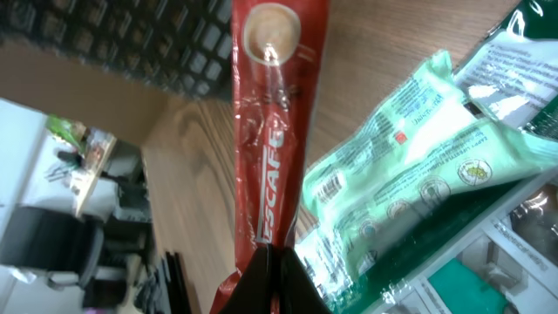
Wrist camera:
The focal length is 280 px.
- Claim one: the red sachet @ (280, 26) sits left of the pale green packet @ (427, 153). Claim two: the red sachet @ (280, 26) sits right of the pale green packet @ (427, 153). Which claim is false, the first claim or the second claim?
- the second claim
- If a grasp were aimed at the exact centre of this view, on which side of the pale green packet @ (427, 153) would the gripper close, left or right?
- left
